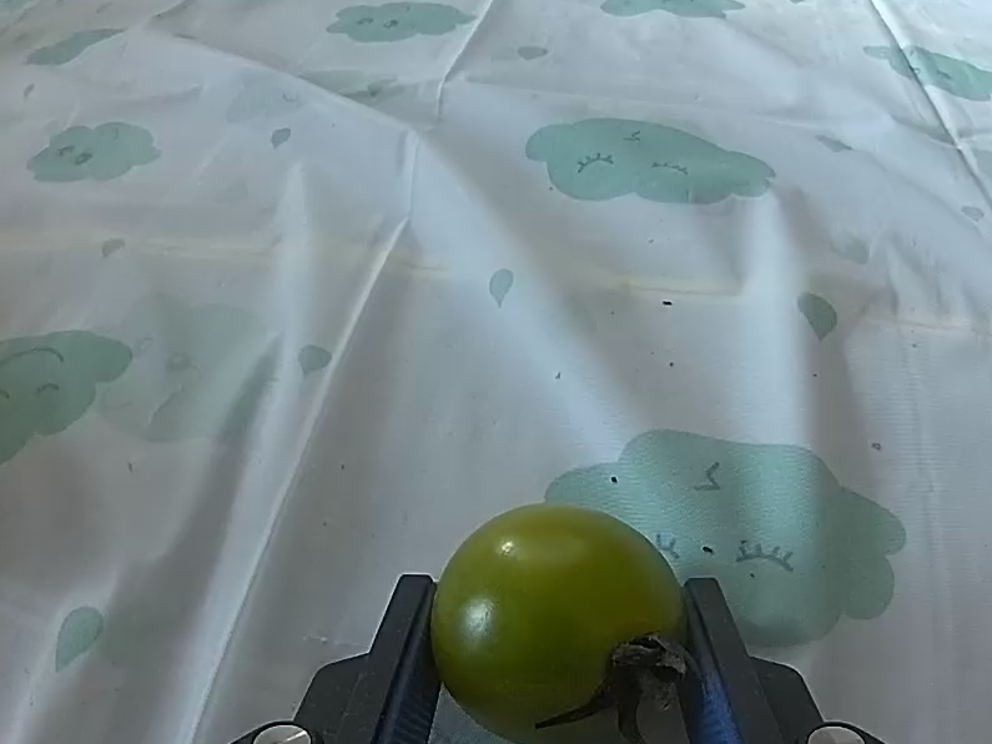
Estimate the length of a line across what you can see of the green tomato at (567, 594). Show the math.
Physical size ≈ 3.5 cm
Edge pixels: (472, 716), (624, 523)
Apparent size = √((624 − 472)² + (716 − 523)²) = 246 px
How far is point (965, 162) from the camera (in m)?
0.227
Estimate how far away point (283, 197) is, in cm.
21.0
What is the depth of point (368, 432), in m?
0.155
